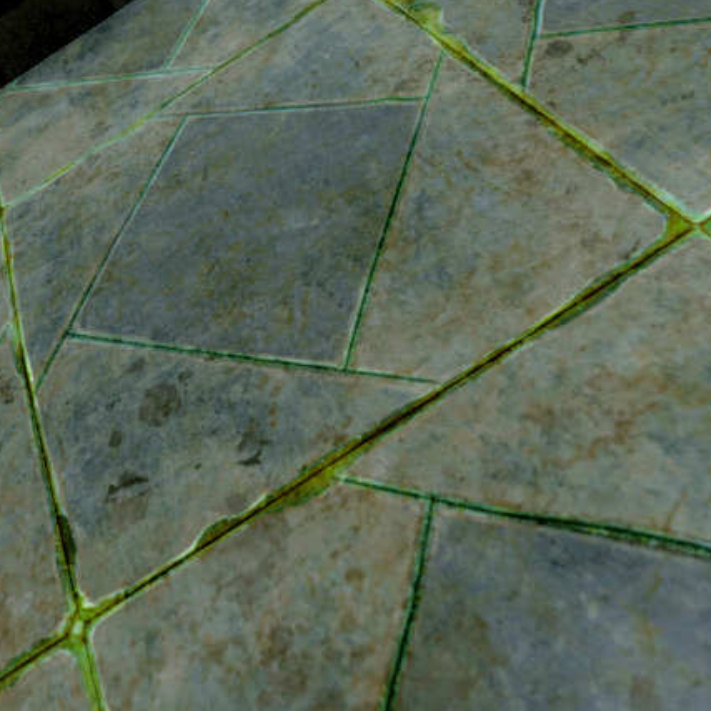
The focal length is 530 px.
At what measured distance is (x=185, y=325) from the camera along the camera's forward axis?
107 cm

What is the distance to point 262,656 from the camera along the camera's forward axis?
73 centimetres

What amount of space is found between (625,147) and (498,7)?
557 millimetres

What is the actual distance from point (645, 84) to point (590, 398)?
68cm

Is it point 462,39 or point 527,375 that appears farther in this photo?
point 462,39

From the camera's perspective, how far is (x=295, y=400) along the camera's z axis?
92 centimetres

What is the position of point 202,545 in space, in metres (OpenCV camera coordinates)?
(-0.25, 0.31, 0.83)

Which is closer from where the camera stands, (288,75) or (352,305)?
(352,305)

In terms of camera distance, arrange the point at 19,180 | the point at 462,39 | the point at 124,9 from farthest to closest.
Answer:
the point at 124,9, the point at 19,180, the point at 462,39

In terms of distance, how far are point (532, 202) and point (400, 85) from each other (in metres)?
0.48

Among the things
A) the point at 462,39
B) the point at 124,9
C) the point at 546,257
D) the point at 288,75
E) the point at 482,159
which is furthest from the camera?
the point at 124,9

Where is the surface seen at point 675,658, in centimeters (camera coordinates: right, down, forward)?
(37, 35, 63)

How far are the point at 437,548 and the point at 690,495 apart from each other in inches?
13.0

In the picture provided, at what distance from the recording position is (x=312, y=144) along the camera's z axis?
1.25m

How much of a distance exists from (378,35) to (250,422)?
1.06 metres

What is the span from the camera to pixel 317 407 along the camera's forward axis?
90cm

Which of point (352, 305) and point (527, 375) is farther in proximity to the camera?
point (352, 305)

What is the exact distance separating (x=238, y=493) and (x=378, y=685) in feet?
1.15

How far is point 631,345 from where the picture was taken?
0.83 metres

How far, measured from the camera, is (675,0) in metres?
1.17

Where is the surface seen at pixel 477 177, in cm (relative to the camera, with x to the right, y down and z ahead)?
(23, -34, 107)

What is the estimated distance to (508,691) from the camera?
0.64 meters

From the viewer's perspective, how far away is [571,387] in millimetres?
816
